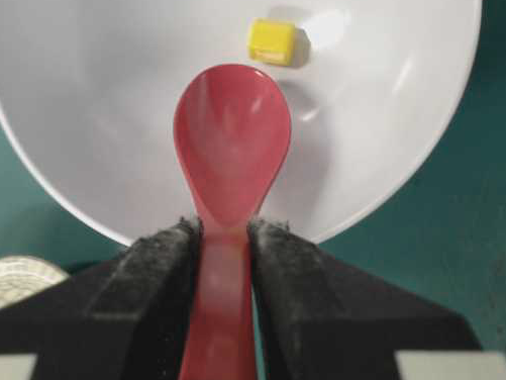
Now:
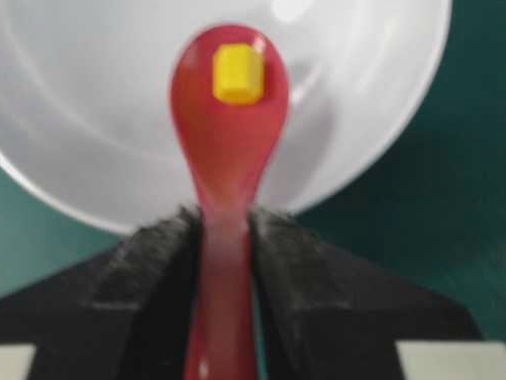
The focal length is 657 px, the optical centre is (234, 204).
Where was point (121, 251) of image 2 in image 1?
on the gripper
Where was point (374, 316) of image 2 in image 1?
on the gripper
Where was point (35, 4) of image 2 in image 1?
out of view
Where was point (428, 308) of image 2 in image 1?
on the gripper
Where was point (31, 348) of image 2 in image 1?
on the gripper
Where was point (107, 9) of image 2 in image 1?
out of view
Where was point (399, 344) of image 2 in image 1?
on the gripper
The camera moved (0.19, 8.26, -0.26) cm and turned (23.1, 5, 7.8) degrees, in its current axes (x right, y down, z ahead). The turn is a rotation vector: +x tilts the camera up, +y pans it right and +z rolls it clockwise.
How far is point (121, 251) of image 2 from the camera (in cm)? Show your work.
Match in image 1: it moves with the camera, so can't triangulate
Depth: about 12.4 cm
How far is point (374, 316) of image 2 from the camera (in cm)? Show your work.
Match in image 1: it moves with the camera, so can't triangulate
Depth: about 9.5 cm
